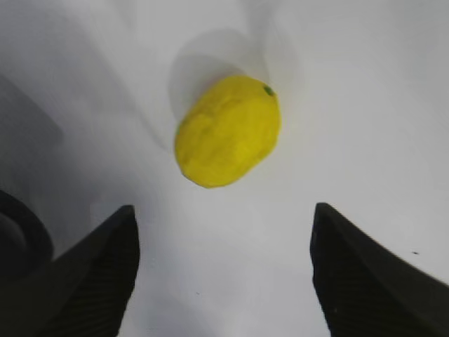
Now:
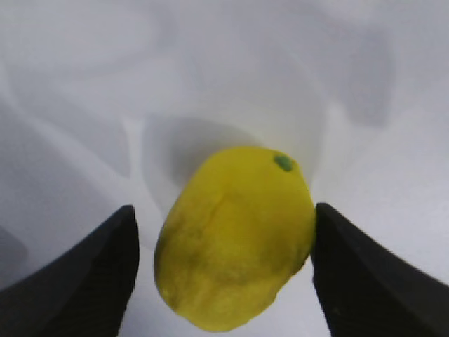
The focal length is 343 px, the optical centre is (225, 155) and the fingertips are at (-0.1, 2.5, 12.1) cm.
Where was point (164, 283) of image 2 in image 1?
[182, 145]
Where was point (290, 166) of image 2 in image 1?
[272, 93]
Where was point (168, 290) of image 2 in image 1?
[184, 150]
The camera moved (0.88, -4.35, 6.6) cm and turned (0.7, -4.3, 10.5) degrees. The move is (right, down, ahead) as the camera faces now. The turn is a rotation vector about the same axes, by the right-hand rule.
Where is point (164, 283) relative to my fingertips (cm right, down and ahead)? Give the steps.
Match in image 1: (182, 145)
Lens distortion: small
With the camera's turn undone = (182, 145) rotated by (-0.7, 4.3, -10.5) degrees = (207, 155)
Shift in y = 155 - 283 = -128 px
Pixels from centre = 155 - 155 = 0 px
Depth = (focal length × move down - pixels from centre × move ahead) / shift = (343 × (-4.35) - 0 × 6.6) / (-128) = (-1492.05 - 0) / (-128) = -1492.05 / (-128) = 11.7 cm
Right of the camera = (x - centre x) × depth / focal length = (164 - 225) × 11.7 / 343 = -2.1 cm
Down from the camera = (y - centre y) × depth / focal length = (283 - 155) × 11.7 / 343 = 4.4 cm
Offset = (right, down, depth) - fingertips = (-2.1, 4.4, 11.7) - (-0.1, 2.5, 12.1) = (-2.0, 1.9, -0.4) cm
Between the fingers? maybe
